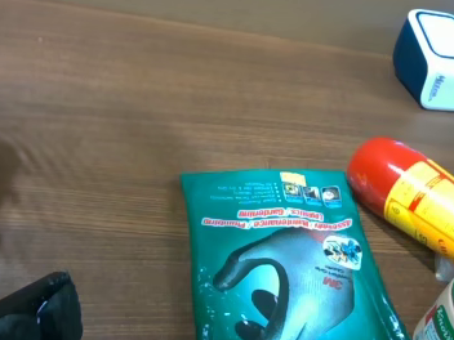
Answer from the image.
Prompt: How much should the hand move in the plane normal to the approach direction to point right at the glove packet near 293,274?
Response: right by 8 mm, down by 121 mm

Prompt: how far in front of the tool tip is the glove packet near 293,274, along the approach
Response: 136 mm

